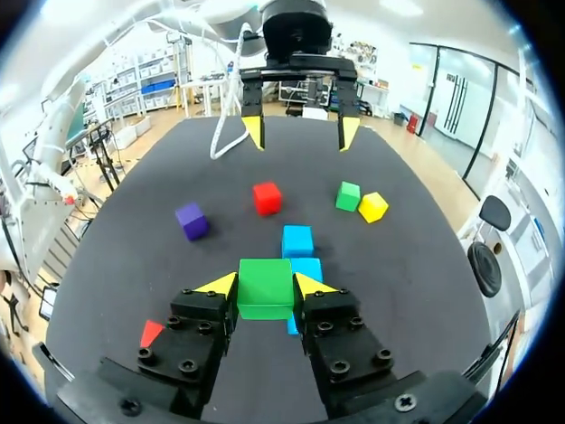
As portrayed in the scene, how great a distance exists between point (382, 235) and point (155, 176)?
408 millimetres

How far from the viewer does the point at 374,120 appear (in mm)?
3324

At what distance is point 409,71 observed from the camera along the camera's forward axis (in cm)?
286.2

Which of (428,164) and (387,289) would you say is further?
(428,164)

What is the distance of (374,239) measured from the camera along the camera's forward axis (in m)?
0.245

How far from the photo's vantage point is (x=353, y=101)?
0.562ft

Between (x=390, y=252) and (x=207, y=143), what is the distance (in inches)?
16.95

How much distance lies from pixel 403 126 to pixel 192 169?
483.8cm

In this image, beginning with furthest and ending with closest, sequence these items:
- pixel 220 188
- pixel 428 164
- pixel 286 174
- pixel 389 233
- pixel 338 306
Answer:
pixel 428 164 > pixel 286 174 > pixel 220 188 > pixel 389 233 > pixel 338 306

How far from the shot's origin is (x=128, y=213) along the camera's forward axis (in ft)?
0.771

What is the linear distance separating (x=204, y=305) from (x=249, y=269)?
3.9 cm

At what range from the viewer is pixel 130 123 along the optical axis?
6.992ft

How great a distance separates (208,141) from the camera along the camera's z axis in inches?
16.22

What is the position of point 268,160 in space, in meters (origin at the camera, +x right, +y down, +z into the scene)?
(-0.026, -0.100, 0.363)

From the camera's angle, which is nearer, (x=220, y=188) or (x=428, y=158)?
(x=220, y=188)

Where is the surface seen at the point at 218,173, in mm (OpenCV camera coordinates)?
(-114, -69, 323)

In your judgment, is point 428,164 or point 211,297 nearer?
point 211,297

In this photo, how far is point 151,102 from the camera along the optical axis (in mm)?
3080

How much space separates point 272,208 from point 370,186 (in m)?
0.199

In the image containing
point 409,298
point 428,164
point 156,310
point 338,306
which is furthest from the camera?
point 428,164

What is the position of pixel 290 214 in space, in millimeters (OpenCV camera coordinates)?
(11, 4, 267)

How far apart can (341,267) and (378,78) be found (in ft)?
15.948

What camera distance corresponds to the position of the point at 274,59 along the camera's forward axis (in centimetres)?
16.4
